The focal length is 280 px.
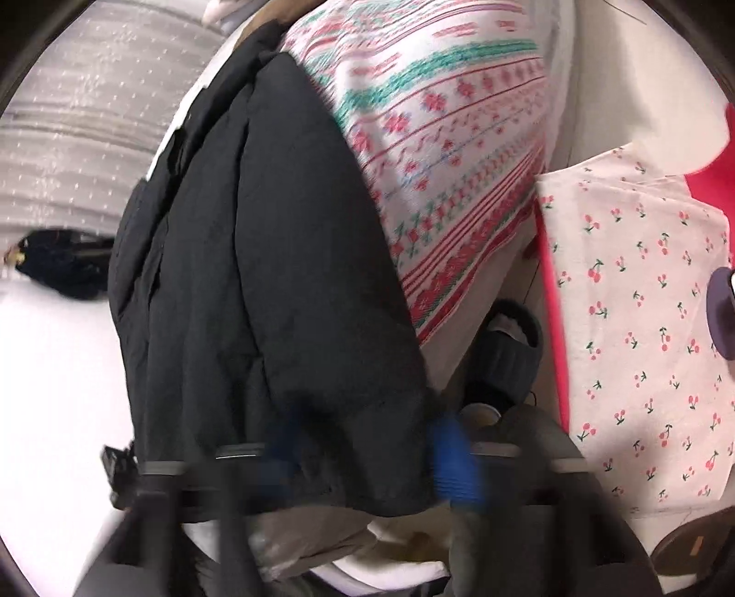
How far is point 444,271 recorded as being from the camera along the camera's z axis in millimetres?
172

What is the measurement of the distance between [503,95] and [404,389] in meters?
0.21

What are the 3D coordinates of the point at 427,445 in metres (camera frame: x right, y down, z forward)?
(0.021, 0.044, 0.093)

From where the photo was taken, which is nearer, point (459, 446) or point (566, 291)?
point (459, 446)

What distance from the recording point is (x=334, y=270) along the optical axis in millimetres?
115

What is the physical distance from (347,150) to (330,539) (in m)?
0.35

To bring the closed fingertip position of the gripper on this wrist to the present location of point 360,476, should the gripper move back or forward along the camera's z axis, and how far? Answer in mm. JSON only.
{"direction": "back", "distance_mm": 29}

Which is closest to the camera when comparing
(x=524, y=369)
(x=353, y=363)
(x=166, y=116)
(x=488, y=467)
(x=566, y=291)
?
(x=488, y=467)

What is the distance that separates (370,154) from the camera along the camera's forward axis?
131mm

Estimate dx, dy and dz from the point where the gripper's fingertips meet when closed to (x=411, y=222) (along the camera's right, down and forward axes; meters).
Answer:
(0.022, -0.089, 0.015)

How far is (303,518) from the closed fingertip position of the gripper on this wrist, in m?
0.17

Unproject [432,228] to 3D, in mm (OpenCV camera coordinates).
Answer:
(36, -52, 152)

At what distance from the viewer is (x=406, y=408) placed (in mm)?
100

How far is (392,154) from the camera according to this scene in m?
0.13

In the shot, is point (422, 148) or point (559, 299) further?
point (559, 299)

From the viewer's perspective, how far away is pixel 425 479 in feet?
0.29

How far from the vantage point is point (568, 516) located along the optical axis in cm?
4.1

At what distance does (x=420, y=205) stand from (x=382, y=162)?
0.03 metres

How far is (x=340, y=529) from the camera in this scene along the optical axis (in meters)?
0.25

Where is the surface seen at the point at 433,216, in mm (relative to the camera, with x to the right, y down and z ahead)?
(37, -59, 149)

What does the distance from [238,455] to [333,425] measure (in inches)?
1.89

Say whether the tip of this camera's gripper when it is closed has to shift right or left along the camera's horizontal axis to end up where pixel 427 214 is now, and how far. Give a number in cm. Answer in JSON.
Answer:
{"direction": "right", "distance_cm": 3.2}

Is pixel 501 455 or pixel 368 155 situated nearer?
pixel 501 455

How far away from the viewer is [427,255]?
0.15 meters

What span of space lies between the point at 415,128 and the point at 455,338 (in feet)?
0.56

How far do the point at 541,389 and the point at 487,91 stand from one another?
411 mm

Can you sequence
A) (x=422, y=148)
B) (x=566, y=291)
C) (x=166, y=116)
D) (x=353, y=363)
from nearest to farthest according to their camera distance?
1. (x=353, y=363)
2. (x=422, y=148)
3. (x=566, y=291)
4. (x=166, y=116)
